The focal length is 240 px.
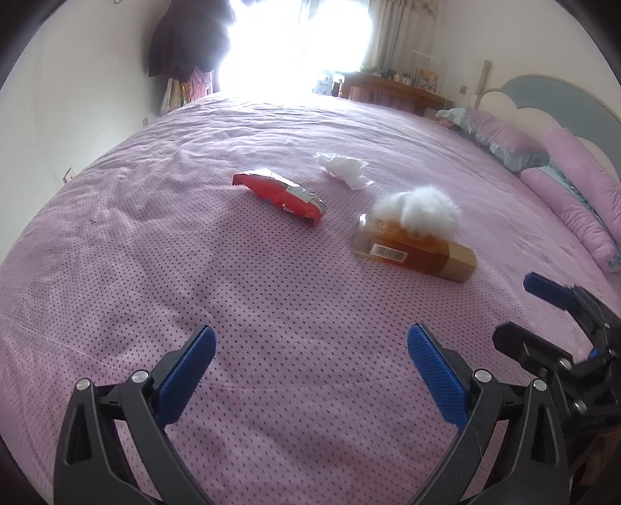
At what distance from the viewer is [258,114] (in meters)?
0.58

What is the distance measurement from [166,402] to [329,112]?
2.745 feet

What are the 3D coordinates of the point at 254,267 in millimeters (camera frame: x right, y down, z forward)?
(-44, 6, 178)

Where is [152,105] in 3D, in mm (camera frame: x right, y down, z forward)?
(-1354, -1305, 1355)

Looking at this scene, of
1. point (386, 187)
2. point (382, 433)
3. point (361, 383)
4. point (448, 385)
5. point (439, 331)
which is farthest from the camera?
point (386, 187)

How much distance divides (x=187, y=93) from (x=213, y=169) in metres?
1.98

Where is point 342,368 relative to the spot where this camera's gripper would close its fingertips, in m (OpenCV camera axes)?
(0.018, 0.030, 0.001)

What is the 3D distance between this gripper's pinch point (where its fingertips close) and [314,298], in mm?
37

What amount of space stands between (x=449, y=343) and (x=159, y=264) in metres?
0.23

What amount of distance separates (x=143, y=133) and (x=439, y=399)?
0.69 m

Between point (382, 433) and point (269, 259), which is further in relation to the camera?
point (269, 259)

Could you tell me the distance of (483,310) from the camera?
17.9cm

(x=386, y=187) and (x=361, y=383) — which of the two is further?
(x=386, y=187)

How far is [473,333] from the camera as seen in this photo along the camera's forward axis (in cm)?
15.9

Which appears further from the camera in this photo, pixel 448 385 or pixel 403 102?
pixel 403 102

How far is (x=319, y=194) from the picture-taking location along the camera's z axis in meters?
0.26

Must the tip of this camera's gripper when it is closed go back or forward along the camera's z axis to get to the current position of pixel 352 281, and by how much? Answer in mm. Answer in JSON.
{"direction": "forward", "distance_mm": 52}

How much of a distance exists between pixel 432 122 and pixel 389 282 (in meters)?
1.55

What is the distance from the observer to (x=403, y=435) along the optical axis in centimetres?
10.3

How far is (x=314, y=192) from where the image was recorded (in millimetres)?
266

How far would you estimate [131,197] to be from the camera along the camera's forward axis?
0.22 meters

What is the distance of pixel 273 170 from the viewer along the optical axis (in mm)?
293

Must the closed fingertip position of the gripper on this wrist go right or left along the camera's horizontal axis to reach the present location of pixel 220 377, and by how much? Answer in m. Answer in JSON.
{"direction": "left", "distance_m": 0.052}

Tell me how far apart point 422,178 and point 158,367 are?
43.1 centimetres

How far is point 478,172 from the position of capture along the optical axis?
56.1cm

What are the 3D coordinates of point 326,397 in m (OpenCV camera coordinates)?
(0.008, 0.077, 0.118)

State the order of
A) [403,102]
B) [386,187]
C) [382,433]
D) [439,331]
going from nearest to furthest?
[382,433] → [439,331] → [386,187] → [403,102]
